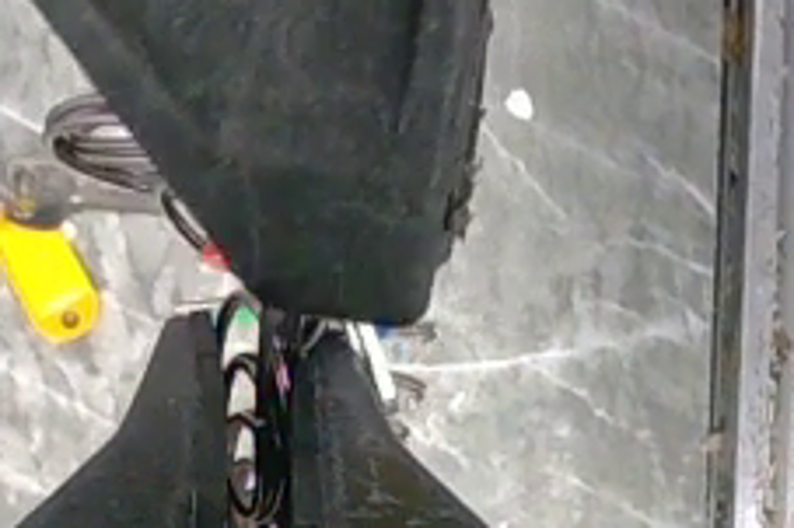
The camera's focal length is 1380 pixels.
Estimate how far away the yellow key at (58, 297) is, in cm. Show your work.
Actual size ≈ 4.1 cm
Edge pixels: (19, 225), (80, 336)
Size in pixels = √((80 − 19)² + (336 − 225)²) = 127 px
Distance from the camera = focal length × actual size / size in pixels = 1380 × 4.1 / 127 = 44.6 cm
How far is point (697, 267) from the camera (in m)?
0.476
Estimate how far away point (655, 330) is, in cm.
47.2
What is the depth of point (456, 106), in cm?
9.1
